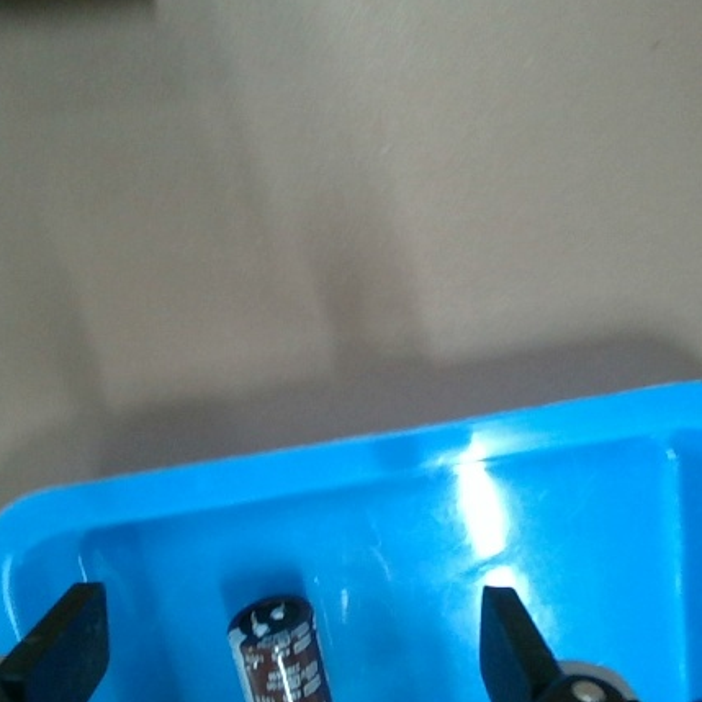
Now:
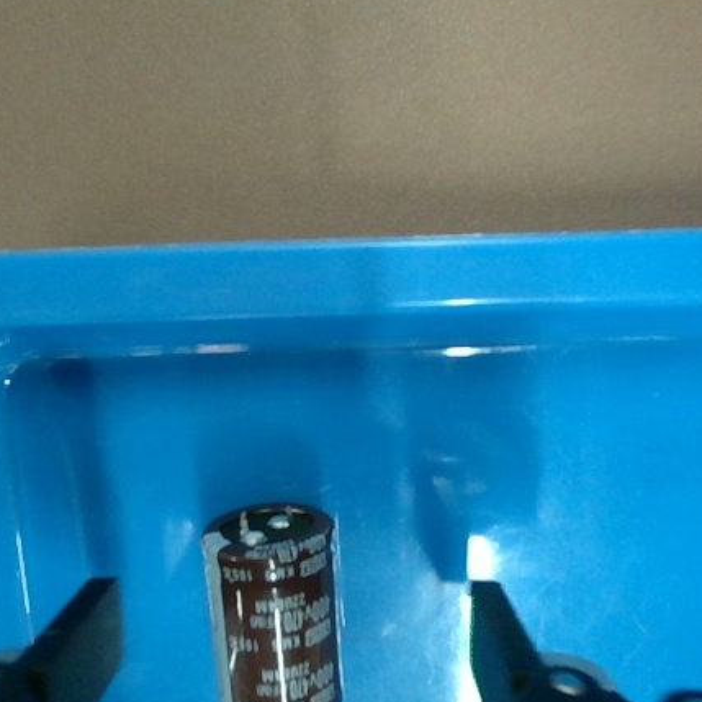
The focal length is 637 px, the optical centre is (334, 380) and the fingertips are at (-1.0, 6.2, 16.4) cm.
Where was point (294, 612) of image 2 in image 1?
[294, 676]
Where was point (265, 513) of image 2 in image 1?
[268, 606]
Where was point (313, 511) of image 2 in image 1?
[300, 601]
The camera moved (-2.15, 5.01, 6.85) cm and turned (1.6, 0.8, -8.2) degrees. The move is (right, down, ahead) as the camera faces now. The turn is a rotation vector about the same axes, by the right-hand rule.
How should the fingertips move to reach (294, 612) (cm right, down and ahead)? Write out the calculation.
In image 1: (294, 676)
Lens distortion: small
Corrected for the turn = (294, 676) rotated by (-1.6, -0.8, 8.2) degrees = (241, 689)
Shift in y = 689 - 612 = 77 px
Pixels from centre = 689 - 380 = 309 px
Depth = (focal length * move down - pixels from centre * move ahead) / shift = (637 * 5.01 - 309 * 6.85) / 77 = (3191.37 - 2116.65) / 77 = 1074.72 / 77 = 14.0 cm
Right of the camera = (x - centre x) * depth / focal length = (294 - 334) * 14.0 / 637 = -0.9 cm
Down from the camera = (y - centre y) * depth / focal length = (612 - 380) * 14.0 / 637 = 5.1 cm
Offset = (right, down, depth) - fingertips = (-0.9, 5.1, 14.0) - (-1.0, 6.2, 16.4) = (0.1, -1.1, -2.4) cm
If I closed now, would that point be between the fingertips? maybe
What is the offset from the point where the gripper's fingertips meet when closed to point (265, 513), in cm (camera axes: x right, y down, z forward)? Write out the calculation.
In image 1: (268, 606)
Lens distortion: small
Corrected for the turn = (268, 606) rotated by (-1.6, -0.8, 8.2) degrees = (225, 614)
Shift in y = 614 - 513 = 101 px
Pixels from centre = 614 - 380 = 234 px
Depth = (focal length * move down - pixels from centre * move ahead) / shift = (637 * 5.01 - 234 * 6.85) / 101 = (3191.37 - 1602.9) / 101 = 1588.47 / 101 = 15.7 cm
Right of the camera = (x - centre x) * depth / focal length = (265 - 334) * 15.7 / 637 = -1.7 cm
Down from the camera = (y - centre y) * depth / focal length = (513 - 380) * 15.7 / 637 = 3.3 cm
Offset = (right, down, depth) - fingertips = (-1.7, 3.3, 15.7) - (-1.0, 6.2, 16.4) = (-0.7, -2.9, -0.7) cm
If I closed now, would that point be between the fingertips? no
